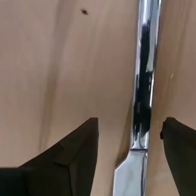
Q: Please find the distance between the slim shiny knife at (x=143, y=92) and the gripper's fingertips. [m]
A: 0.021 m
